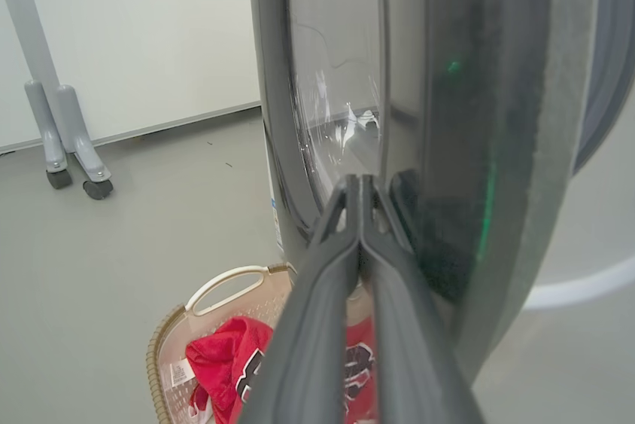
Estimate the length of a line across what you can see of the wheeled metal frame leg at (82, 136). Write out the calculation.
True span ≈ 29.6 cm
Edges: (65, 84), (102, 198)
Span in pixels = sqrt((102 - 65)^2 + (198 - 84)^2) = 120 px
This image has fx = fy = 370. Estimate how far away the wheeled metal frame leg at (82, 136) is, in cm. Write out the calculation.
Depth = focal length * true span / span in pixels = 370 * 29.6 / 120 = 91.3 cm
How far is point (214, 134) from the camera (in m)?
1.22
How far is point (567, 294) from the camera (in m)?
0.26
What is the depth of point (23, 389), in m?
0.47
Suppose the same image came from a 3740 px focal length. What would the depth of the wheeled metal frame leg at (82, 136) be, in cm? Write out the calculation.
Depth = focal length * true span / span in pixels = 3740 * 29.6 / 120 = 922.5 cm
